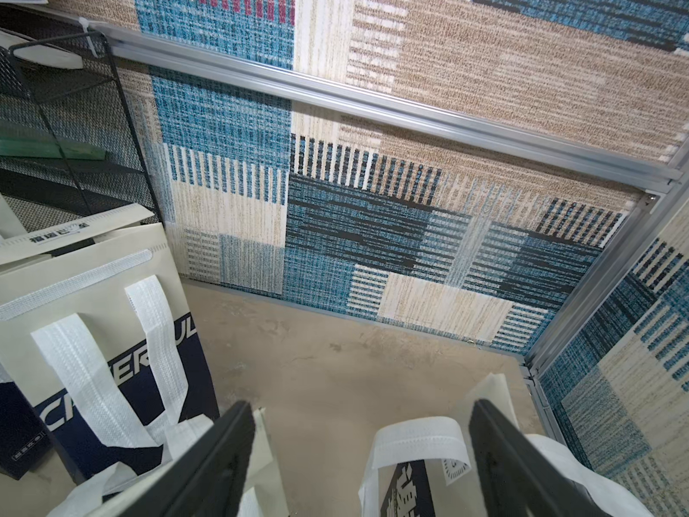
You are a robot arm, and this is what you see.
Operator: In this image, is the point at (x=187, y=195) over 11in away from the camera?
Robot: yes
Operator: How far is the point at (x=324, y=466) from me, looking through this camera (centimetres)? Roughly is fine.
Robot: 40cm
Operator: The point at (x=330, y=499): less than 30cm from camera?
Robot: no
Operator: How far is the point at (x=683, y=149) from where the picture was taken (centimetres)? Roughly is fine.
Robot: 37cm
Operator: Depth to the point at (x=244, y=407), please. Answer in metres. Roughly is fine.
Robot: 0.09m
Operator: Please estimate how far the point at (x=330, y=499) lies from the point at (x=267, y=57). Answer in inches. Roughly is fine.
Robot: 22in
